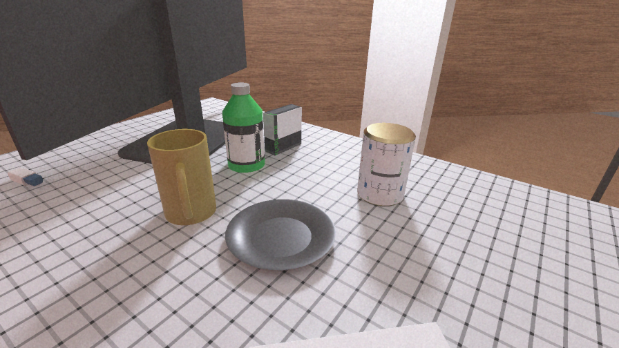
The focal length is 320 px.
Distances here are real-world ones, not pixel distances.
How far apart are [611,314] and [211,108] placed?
0.864 meters

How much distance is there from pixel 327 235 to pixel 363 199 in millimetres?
114

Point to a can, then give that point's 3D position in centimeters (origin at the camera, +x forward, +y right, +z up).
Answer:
(385, 163), at (45.4, 10.6, 1.5)

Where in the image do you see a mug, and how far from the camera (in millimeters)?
(194, 173), 415 millimeters

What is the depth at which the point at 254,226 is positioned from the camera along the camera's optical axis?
0.438 meters

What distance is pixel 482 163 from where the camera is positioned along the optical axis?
245.2 centimetres

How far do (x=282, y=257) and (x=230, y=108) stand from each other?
269 millimetres

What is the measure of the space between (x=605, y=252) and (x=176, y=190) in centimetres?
55.4

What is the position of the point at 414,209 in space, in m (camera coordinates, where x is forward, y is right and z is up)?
(0.489, 0.158, -0.054)

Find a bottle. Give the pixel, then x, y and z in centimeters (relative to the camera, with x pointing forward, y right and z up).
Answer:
(243, 130), at (53.8, -10.9, 7.1)

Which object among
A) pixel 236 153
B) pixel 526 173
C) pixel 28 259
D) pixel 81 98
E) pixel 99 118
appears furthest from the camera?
pixel 526 173

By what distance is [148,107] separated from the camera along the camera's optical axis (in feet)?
1.849

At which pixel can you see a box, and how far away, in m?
(282, 128), 0.628 m

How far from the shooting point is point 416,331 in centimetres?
28.7

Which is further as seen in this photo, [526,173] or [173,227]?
[526,173]

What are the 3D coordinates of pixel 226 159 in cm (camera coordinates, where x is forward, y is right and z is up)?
(61.8, -15.8, 2.7)

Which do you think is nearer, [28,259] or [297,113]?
[28,259]

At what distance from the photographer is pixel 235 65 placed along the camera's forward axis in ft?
2.728

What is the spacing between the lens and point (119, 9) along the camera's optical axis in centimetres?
47.9

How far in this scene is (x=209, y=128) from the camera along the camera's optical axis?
0.731m

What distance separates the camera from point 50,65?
0.398 meters
